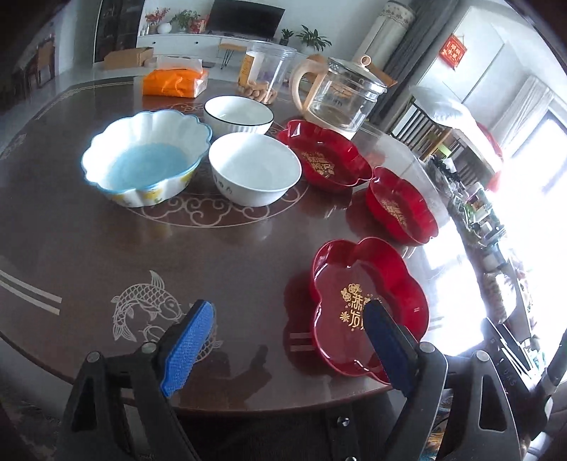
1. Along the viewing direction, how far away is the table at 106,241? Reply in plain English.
18.1 cm from the camera.
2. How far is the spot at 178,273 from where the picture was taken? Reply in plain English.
That's 19.9 cm.
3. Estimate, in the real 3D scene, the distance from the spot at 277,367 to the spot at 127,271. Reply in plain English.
I'd say 17.7 cm.
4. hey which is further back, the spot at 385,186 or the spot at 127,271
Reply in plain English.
It's the spot at 385,186.
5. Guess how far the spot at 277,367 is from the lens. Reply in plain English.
18.5 cm.
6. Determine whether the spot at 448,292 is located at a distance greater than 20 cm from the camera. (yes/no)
yes
